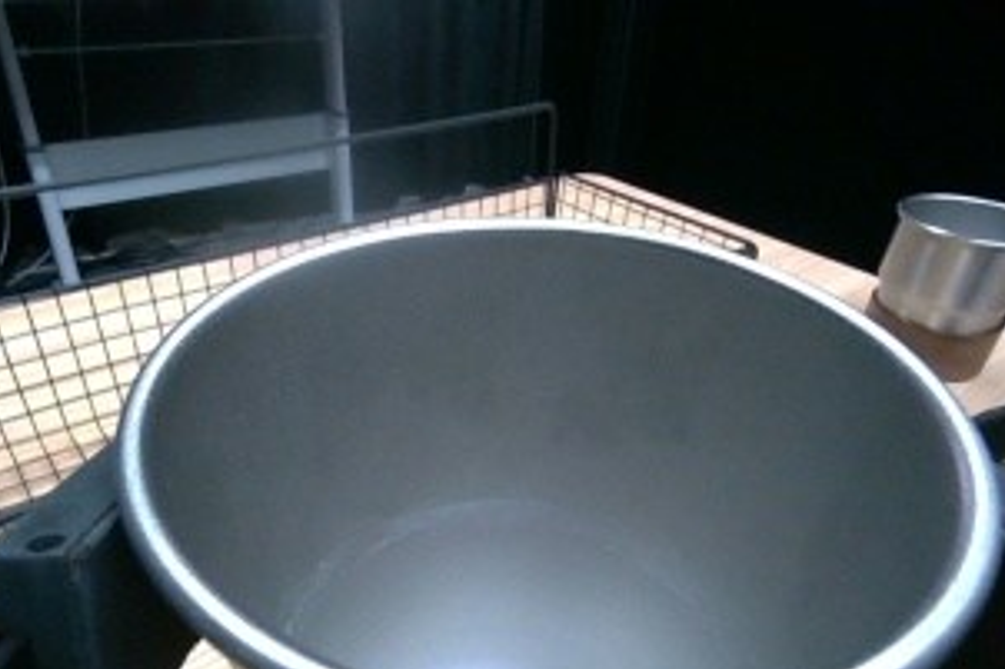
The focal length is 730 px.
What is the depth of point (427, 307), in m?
0.099
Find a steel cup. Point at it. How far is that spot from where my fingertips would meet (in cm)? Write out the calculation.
Where the fingertips would meet: at (511, 448), depth ~ 11.4 cm
Steel cup: at (560, 500), depth ~ 12.1 cm
Forward = object depth - fingertip depth = 12.1 - 11.4 = 0.7 cm
Right of the fingertips ~ 0.9 cm
Down from the fingertips ~ 0.9 cm
Total distance = sqrt(forward**2 + right**2 + down**2) = sqrt(0.7**2 + 0.9**2 + 0.9**2) = 1.5 cm
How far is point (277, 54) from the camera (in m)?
1.991
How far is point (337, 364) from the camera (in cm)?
9.6
